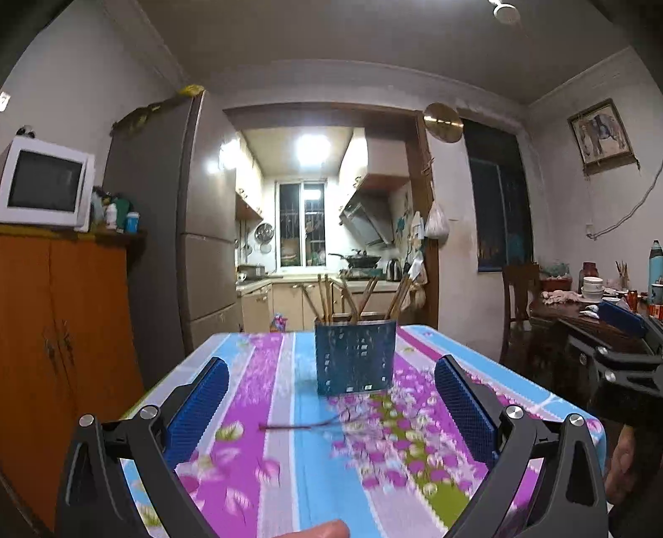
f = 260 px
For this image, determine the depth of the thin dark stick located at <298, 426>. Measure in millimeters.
Roughly 333 millimeters from the viewpoint.

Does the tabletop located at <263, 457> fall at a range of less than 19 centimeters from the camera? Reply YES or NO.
NO

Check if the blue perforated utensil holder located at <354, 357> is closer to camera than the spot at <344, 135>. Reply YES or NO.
YES

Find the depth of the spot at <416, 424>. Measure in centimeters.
Looks like 32.1 centimeters.

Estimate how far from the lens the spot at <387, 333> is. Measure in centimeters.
Roughly 43.2 centimeters from the viewpoint.

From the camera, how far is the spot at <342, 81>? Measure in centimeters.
Roughly 157.4 centimeters from the viewpoint.

